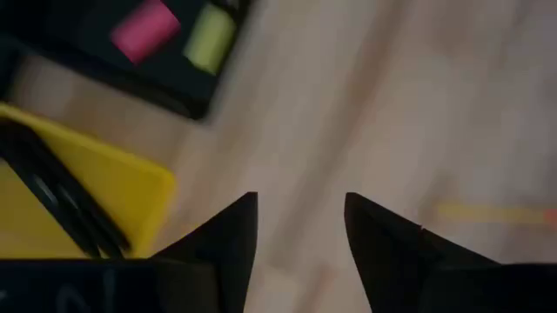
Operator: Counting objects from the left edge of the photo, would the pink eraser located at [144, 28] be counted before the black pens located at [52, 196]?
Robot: no
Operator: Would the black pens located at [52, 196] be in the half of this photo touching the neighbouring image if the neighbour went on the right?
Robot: no
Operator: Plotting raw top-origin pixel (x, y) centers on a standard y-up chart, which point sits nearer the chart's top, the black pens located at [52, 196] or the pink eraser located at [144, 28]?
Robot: the black pens
